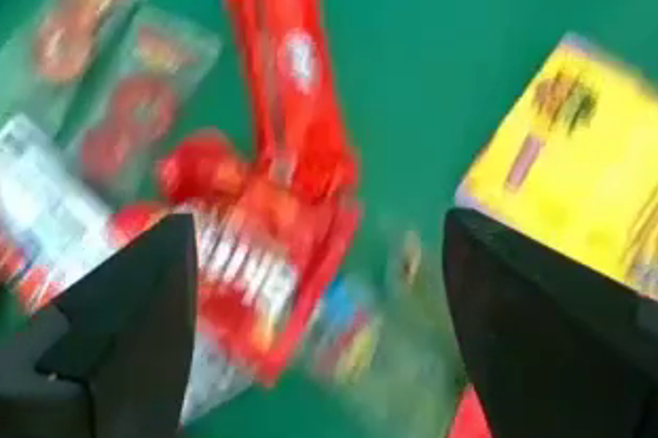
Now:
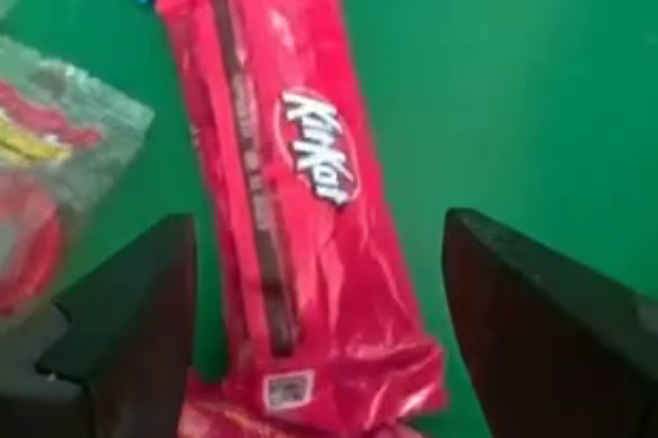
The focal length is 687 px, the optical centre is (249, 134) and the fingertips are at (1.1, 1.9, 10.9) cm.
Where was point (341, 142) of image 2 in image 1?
[311, 65]
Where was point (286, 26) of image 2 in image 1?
[289, 8]
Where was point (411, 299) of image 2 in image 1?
[343, 131]
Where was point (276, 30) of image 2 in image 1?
[283, 10]
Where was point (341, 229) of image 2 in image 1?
[308, 103]
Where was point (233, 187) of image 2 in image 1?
[258, 84]
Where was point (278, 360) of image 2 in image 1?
[279, 152]
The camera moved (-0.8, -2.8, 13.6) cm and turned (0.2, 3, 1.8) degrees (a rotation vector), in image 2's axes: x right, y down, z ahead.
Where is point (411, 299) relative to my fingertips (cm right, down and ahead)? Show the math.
Match in image 1: (343, 131)
Lens distortion: small
With the camera's turn undone = (343, 131) rotated by (-0.2, -3, -1.8) degrees = (306, 131)
Parallax in y = 131 − 299 = -168 px
Pixels from centre = 131 − 134 = -3 px
Depth = (focal length × move down − pixels from centre × move ahead) ÷ parallax = (687 × (-2.8) − (-3) × 13.6) ÷ (-168) = (-1923.6 − (-40.8)) ÷ (-168) = -1882.8 ÷ (-168) = 11.2 cm
Right of the camera = (x − centre x) × depth ÷ focal length = (411 − 249) × 11.2 ÷ 687 = 2.6 cm
Down from the camera = (y − centre y) × depth ÷ focal length = (299 − 134) × 11.2 ÷ 687 = 2.7 cm
Offset = (right, down, depth) − fingertips = (2.6, 2.7, 11.2) − (1.1, 1.9, 10.9) = (1.5, 0.8, 0.3) cm
Between the fingers? yes
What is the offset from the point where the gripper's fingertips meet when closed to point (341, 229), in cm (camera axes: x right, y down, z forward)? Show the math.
Match in image 1: (308, 103)
Lens distortion: small
With the camera's turn undone = (308, 103) rotated by (-0.2, -3, -1.8) degrees = (271, 104)
Parallax in y = 104 − 229 = -125 px
Pixels from centre = 104 − 134 = -30 px
Depth = (focal length × move down − pixels from centre × move ahead) ÷ parallax = (687 × (-2.8) − (-30) × 13.6) ÷ (-125) = (-1923.6 − (-408)) ÷ (-125) = -1515.6 ÷ (-125) = 12.1 cm
Right of the camera = (x − centre x) × depth ÷ focal length = (341 − 249) × 12.1 ÷ 687 = 1.6 cm
Down from the camera = (y − centre y) × depth ÷ focal length = (229 − 134) × 12.1 ÷ 687 = 1.7 cm
Offset = (right, down, depth) − fingertips = (1.6, 1.7, 12.1) − (1.1, 1.9, 10.9) = (0.5, -0.2, 1.2) cm
Between the fingers? maybe
